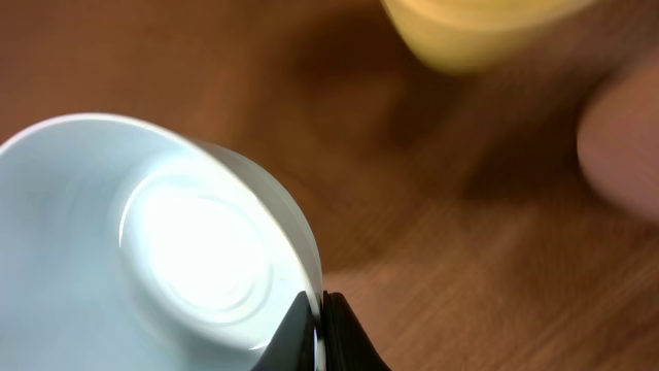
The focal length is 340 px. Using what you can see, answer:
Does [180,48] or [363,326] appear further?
[180,48]

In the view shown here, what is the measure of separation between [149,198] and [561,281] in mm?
188

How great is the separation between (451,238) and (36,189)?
17.3 cm

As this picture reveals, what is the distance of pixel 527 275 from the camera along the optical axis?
0.527 ft

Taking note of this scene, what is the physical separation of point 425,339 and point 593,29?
6.61 inches

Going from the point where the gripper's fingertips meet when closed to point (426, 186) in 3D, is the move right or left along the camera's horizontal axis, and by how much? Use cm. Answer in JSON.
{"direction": "right", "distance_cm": 5.1}

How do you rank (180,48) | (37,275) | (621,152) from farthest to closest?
(180,48), (621,152), (37,275)

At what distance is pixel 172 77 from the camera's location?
0.672ft

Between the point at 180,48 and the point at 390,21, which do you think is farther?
the point at 180,48

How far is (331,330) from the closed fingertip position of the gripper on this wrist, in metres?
0.025

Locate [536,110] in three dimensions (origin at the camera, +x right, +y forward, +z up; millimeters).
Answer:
(100, 157, 35)

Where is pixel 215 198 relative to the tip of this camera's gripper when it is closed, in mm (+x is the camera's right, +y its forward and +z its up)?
(-41, 30, 30)

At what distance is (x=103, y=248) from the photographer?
13.2 centimetres

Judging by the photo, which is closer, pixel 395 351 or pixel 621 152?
pixel 621 152

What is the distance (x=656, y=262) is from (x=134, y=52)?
11.86 inches

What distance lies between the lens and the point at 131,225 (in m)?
0.135

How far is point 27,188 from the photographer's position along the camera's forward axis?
0.111 metres

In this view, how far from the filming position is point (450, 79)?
0.166m

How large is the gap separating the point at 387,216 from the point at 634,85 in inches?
4.89

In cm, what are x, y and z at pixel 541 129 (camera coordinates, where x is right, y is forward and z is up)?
(10.1, 15.7, 2.6)

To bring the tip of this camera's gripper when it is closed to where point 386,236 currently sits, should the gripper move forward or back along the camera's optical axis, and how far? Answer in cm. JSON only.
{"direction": "forward", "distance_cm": 8.2}

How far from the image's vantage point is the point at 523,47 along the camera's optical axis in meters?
0.157

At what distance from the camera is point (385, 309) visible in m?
0.178

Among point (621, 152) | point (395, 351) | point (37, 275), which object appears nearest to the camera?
point (37, 275)

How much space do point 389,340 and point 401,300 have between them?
0.076 feet

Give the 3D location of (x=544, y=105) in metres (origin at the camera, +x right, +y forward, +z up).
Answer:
(0.103, 0.156, 0.037)

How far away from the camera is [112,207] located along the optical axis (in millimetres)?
131
